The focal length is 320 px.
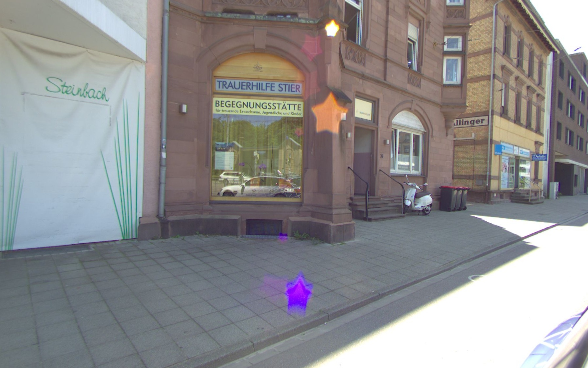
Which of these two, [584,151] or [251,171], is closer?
[251,171]

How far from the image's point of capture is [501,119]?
66.4 feet

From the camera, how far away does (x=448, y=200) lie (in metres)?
14.1

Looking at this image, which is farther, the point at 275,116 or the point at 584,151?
the point at 584,151

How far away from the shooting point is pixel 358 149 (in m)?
12.0

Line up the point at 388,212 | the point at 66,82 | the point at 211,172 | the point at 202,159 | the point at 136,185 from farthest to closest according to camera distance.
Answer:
the point at 388,212 > the point at 211,172 > the point at 202,159 > the point at 136,185 > the point at 66,82

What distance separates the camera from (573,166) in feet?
130

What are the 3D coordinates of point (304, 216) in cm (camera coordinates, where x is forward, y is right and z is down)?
(718, 22, 70)

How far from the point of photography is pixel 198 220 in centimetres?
680

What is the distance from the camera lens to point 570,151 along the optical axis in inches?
1382

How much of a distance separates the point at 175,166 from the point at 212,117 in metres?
1.38

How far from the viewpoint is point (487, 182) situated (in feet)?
65.3

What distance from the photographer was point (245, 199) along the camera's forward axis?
7.39 meters

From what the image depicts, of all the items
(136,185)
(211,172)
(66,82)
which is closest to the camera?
(66,82)

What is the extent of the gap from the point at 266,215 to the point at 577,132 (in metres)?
45.9

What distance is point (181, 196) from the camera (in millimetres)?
6762

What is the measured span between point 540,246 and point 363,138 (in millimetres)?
6084

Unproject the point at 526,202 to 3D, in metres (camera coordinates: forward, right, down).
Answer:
(21.31, 15.02, 1.16)

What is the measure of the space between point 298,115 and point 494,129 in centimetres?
1713

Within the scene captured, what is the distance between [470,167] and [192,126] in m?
19.2

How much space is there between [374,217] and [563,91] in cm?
3492

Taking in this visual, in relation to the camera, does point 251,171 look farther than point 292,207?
Yes

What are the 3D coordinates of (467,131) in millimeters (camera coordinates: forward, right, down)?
(20760, 10977, -3209)
